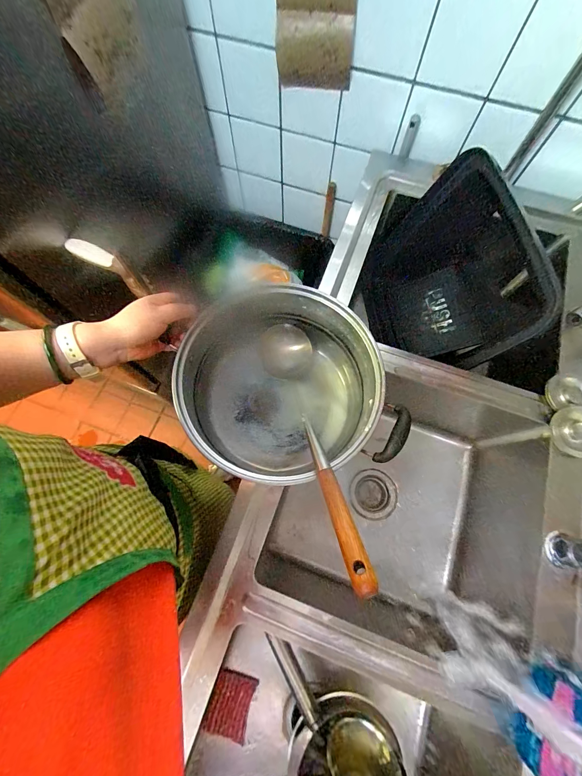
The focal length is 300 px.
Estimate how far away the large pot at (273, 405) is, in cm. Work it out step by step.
Opposite edges: (172, 385), (386, 385)
Actual span ~ 32.9 cm
Apparent span = 386 - 172 = 214 px
Distance = focal length * actual span / apparent span = 300 * 32.9 / 214 = 46.1 cm
